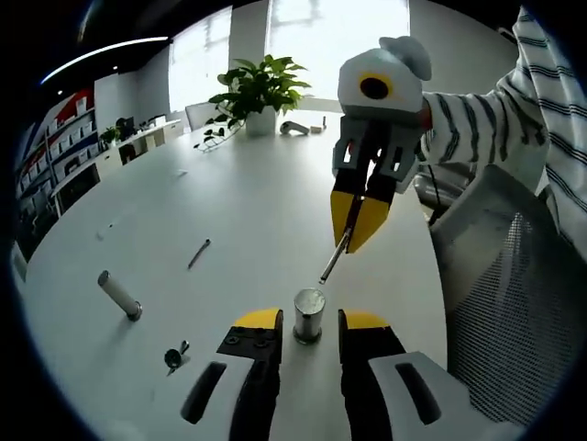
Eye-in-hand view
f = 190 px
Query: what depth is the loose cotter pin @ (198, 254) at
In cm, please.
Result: 22.3
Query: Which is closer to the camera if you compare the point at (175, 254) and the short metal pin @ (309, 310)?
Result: short metal pin @ (309, 310)
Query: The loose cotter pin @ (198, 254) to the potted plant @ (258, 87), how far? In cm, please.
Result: 68.8
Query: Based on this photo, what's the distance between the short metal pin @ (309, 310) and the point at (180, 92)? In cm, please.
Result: 432.8
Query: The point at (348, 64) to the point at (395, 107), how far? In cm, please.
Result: 5.1
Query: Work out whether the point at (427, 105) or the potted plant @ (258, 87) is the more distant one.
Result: potted plant @ (258, 87)
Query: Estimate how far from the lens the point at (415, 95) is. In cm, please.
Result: 10.9
